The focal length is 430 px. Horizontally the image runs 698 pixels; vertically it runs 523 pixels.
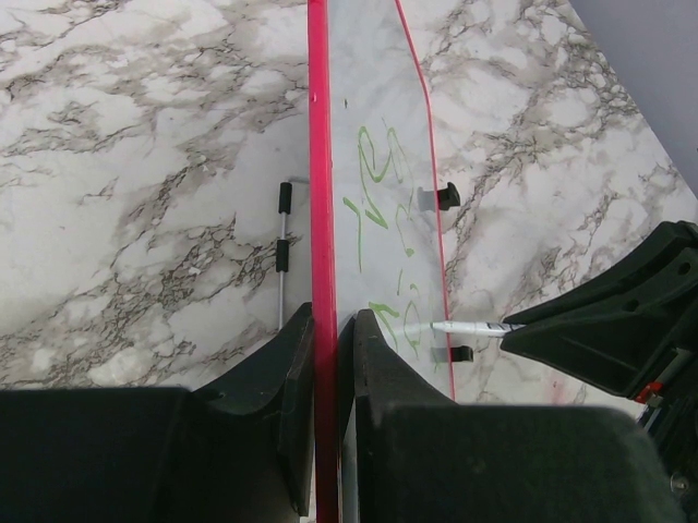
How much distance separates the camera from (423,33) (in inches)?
18.93

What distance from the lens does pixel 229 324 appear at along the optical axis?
329 mm

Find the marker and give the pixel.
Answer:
(467, 326)

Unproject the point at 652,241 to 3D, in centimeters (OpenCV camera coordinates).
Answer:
(18.4, -1.6, 25.8)

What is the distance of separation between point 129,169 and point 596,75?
0.611 meters

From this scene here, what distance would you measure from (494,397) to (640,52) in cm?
54.2

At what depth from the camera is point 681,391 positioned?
0.249 m

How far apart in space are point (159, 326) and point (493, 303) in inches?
12.18

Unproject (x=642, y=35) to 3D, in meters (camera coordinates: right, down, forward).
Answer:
(0.404, -0.321, 0.586)

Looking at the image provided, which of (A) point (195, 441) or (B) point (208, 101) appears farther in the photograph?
(B) point (208, 101)

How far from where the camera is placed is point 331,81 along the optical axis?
0.481 ft

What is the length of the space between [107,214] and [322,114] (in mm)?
245

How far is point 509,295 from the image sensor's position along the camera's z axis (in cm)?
44.3

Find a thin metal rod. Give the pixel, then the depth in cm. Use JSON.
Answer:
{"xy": [284, 245], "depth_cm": 35.7}

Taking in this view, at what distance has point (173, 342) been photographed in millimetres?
311

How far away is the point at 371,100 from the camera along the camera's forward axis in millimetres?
209

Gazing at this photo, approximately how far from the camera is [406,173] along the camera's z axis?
278 mm

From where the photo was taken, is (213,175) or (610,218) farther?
(610,218)

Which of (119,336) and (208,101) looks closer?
(119,336)
